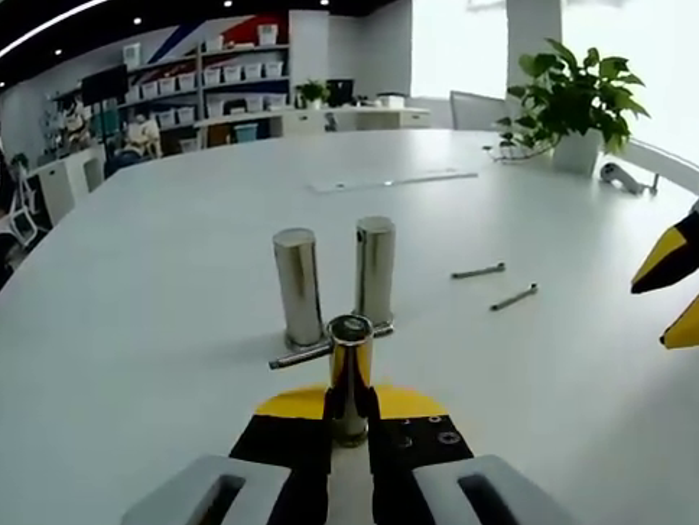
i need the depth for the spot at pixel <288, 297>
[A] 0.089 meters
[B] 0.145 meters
[B] 0.145 meters

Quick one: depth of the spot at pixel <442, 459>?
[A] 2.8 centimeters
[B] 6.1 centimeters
[B] 6.1 centimeters

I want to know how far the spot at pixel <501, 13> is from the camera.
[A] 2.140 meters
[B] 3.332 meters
[A] 2.140 meters

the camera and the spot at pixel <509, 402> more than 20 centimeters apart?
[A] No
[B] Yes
[A] No

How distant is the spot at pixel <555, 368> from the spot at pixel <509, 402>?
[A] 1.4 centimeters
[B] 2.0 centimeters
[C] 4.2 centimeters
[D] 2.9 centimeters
[C] 4.2 centimeters

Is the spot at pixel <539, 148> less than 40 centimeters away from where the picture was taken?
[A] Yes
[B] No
[B] No

